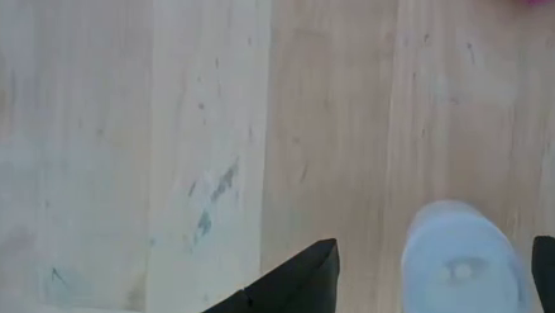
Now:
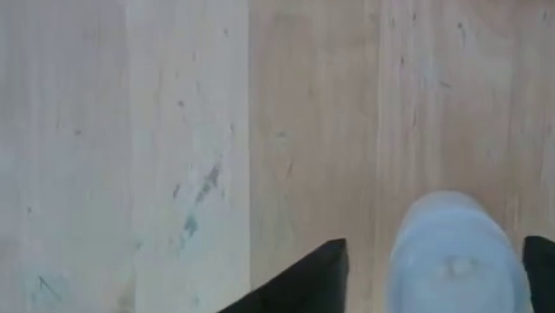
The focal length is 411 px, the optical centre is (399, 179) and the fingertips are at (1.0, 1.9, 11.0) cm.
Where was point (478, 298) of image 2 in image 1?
[485, 296]
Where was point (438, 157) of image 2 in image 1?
[444, 167]
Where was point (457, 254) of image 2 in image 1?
[464, 256]
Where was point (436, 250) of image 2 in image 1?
[444, 252]
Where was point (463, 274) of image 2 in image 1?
[472, 274]
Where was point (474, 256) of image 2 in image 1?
[480, 259]
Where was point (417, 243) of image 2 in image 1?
[426, 246]
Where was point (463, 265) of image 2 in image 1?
[470, 267]
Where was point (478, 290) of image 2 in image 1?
[483, 290]
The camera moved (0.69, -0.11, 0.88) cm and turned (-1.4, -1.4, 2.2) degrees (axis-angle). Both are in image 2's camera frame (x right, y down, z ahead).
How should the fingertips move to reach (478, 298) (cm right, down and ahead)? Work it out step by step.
Match in image 1: (485, 296)
Lens distortion: small
With the camera's turn undone = (485, 296) rotated by (1.4, 1.4, -2.2) degrees = (499, 282)
Parallax in x = 499 - 478 = 21 px
Pixels from centre = 499 - 399 = 100 px
Depth = (focal length * move right - pixels from centre * move ahead) / parallax = (411 * 0.69 - 100 * 0.88) / 21 = (283.59 - 88) / 21 = 195.59 / 21 = 9.3 cm
Right of the camera = (x - centre x) * depth / focal length = (478 - 399) * 9.3 / 411 = 1.8 cm
Down from the camera = (y - centre y) * depth / focal length = (298 - 179) * 9.3 / 411 = 2.7 cm
From the fingertips = (right, down, depth) - fingertips = (1.8, 2.7, 9.3) - (1.0, 1.9, 11.0) = (0.8, 0.8, -1.7) cm
Between the fingers? yes
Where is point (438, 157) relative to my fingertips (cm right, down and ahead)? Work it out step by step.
Match in image 1: (444, 167)
Lens distortion: small
With the camera's turn undone = (444, 167) rotated by (1.4, 1.4, -2.2) degrees = (454, 155)
Parallax in x = 454 - 438 = 16 px
Pixels from centre = 454 - 399 = 55 px
Depth = (focal length * move right - pixels from centre * move ahead) / parallax = (411 * 0.69 - 55 * 0.88) / 16 = (283.59 - 48.4) / 16 = 235.19 / 16 = 14.7 cm
Right of the camera = (x - centre x) * depth / focal length = (438 - 399) * 14.7 / 411 = 1.4 cm
Down from the camera = (y - centre y) * depth / focal length = (157 - 179) * 14.7 / 411 = -0.8 cm
From the fingertips = (right, down, depth) - fingertips = (1.4, -0.8, 14.7) - (1.0, 1.9, 11.0) = (0.4, -2.7, 3.7) cm
Between the fingers? no
